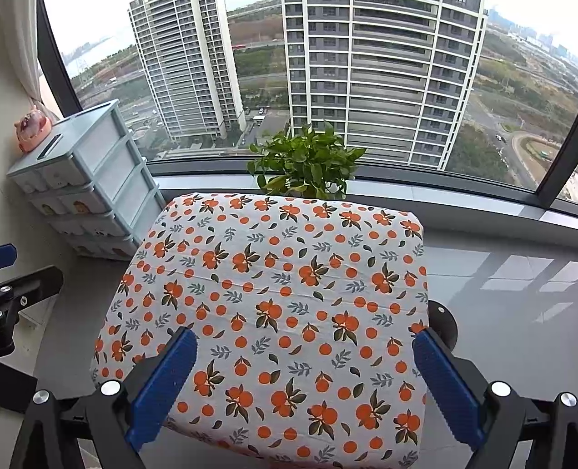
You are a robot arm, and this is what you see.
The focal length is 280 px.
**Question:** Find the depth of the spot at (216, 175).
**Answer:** ~56 in.

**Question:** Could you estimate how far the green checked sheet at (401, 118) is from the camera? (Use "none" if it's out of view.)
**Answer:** none

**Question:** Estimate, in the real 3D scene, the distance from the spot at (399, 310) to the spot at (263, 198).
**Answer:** ~16 in.

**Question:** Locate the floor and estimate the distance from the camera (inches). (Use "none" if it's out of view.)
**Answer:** (533, 289), 42 in

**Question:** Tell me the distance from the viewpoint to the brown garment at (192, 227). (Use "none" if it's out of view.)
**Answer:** none

